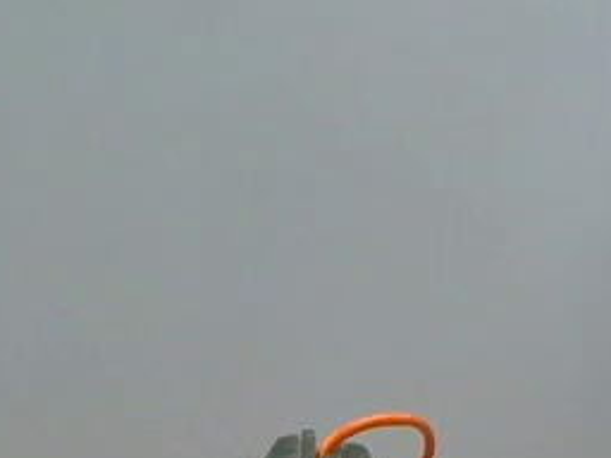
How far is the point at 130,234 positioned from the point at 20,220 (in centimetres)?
6.4

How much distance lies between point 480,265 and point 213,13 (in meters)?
0.268

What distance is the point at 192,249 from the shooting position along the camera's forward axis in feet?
1.918

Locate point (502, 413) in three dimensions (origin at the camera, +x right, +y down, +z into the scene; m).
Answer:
(0.157, 0.147, 0.725)

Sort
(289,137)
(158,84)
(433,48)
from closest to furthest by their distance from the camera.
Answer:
(158,84)
(289,137)
(433,48)

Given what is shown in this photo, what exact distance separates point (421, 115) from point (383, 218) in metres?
0.075

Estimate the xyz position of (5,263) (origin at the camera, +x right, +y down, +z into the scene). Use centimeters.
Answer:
(-16.6, 2.0, 53.1)

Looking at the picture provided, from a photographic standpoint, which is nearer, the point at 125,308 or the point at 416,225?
the point at 125,308

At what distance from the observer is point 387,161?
64.7cm

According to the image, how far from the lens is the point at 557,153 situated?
0.719 metres

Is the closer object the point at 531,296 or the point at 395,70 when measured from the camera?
the point at 395,70

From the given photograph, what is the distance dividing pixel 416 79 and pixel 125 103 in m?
0.206

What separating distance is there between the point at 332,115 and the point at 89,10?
167mm

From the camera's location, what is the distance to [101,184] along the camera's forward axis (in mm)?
553

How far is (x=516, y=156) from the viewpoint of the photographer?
701mm

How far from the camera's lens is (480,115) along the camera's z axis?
2.235 feet

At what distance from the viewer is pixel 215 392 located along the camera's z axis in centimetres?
60.2

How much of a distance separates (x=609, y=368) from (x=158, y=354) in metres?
0.404

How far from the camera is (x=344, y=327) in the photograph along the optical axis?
64.4 centimetres

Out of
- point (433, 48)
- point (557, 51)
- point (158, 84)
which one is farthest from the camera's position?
point (557, 51)

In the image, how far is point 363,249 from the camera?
0.645m

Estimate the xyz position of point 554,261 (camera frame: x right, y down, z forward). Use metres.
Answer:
(0.197, 0.026, 0.732)

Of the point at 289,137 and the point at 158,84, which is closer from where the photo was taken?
the point at 158,84
